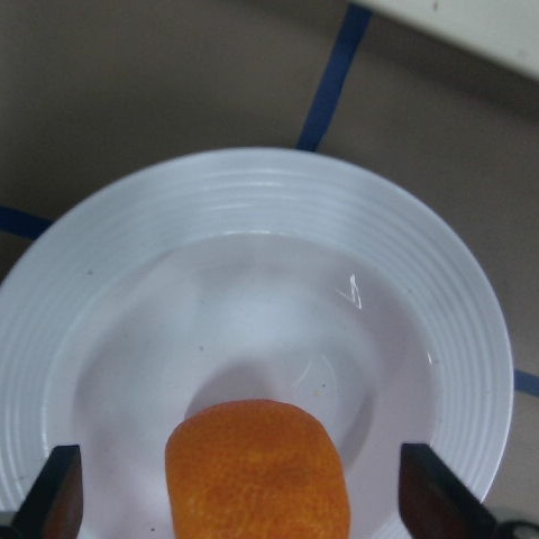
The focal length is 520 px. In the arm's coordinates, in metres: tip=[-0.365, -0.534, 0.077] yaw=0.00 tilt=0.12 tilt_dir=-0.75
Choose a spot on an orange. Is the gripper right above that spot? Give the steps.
Orange: pixel (261, 472)
Spot straight below the gripper: (220, 407)
Error right in the picture ≈ 0.012 m
Error up in the picture ≈ -0.014 m
Picture right, in the arm's axes = (cos(yaw), sin(yaw)) = (cos(0.00), sin(0.00)) = (1.000, 0.000)
Picture up, in the arm's axes = (-sin(yaw), cos(yaw)) = (0.000, 1.000)
Move = error right * picture right + error up * picture up = 0.012 * (1.000, 0.000) + (-0.014) * (0.000, 1.000) = (0.012, -0.014) m
Goal = tip + move = (-0.365, -0.534) + (0.012, -0.014) = (-0.353, -0.548) m
Length of the move = sqrt(0.012^2 + (-0.014)^2) = 0.018 m
Lined up (within 0.02 m)? 0.018 < 0.02, so yes
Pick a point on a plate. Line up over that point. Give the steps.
Plate: pixel (226, 181)
Spot straight below the gripper: (220, 407)
Error right in the picture ≈ 0.004 m
Error up in the picture ≈ 0.083 m
Picture right, in the arm's axes = (cos(yaw), sin(yaw)) = (cos(0.00), sin(0.00)) = (1.000, 0.000)
Picture up, in the arm's axes = (-sin(yaw), cos(yaw)) = (0.000, 1.000)
Move = error right * picture right + error up * picture up = 0.004 * (1.000, 0.000) + 0.083 * (0.000, 1.000) = (0.004, 0.083) m
Goal = tip + move = (-0.365, -0.534) + (0.004, 0.083) = (-0.361, -0.451) m
Length of the move = sqrt(0.004^2 + 0.083^2) = 0.083 m
Lined up to begin with (within 0.02 m)? 0.083 >= 0.02, so no
